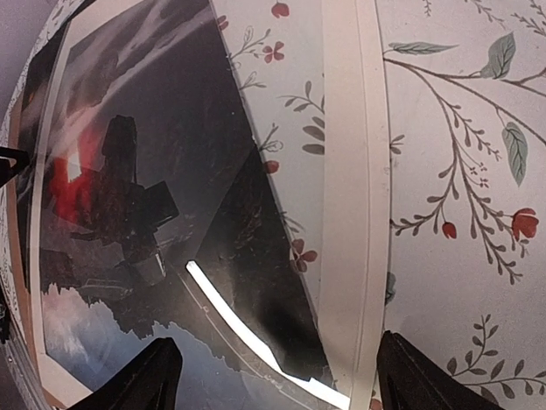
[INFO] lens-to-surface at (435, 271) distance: 94 millimeters.
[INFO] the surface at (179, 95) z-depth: 149 millimeters.
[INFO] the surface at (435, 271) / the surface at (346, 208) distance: 40 millimeters.
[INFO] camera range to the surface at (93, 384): 173 millimeters.
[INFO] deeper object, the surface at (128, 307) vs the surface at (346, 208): The surface at (128, 307).
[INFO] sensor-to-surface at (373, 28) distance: 108 millimeters.
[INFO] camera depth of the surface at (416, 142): 100 millimeters.
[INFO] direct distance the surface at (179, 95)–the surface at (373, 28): 103 millimeters.
